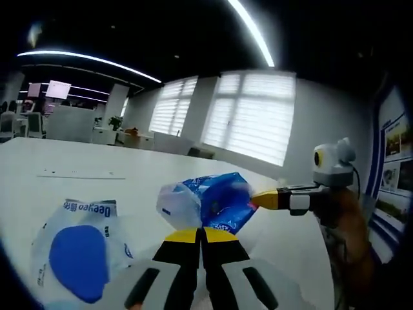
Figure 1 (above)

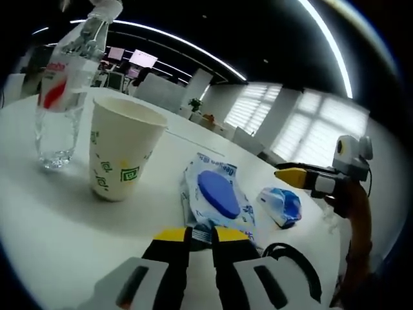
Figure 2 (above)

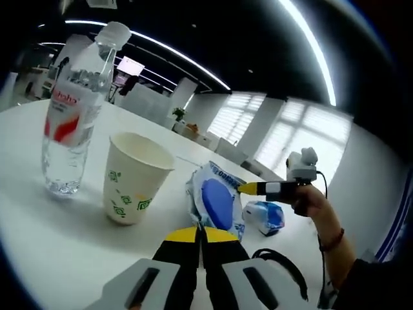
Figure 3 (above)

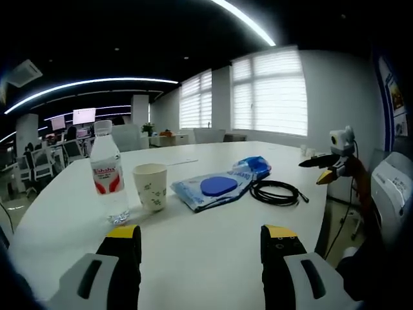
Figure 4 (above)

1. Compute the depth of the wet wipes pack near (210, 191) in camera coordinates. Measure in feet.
1.0 ft.
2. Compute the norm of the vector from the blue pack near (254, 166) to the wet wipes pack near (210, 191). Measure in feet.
0.7 ft.
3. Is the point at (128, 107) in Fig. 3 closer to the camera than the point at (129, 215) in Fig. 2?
No.
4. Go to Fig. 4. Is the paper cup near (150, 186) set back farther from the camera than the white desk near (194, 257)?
Yes.
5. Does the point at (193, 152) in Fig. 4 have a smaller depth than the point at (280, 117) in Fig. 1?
Yes.
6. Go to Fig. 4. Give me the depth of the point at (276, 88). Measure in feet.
6.5 ft.
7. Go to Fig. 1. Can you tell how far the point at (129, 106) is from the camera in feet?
17.0 ft.
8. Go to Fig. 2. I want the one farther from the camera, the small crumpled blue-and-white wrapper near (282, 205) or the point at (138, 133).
The small crumpled blue-and-white wrapper near (282, 205).
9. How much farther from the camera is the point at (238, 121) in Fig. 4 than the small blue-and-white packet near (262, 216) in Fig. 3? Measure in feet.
8.3 ft.
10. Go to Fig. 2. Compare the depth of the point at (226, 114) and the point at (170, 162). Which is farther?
The point at (226, 114).
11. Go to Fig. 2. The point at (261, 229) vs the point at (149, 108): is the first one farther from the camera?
Yes.
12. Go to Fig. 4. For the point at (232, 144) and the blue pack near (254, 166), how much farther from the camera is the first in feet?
3.0 ft.
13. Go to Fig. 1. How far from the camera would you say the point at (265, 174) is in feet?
6.6 ft.
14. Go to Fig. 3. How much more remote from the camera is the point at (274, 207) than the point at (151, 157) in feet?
0.6 ft.
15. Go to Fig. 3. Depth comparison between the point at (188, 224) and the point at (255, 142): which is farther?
The point at (255, 142).
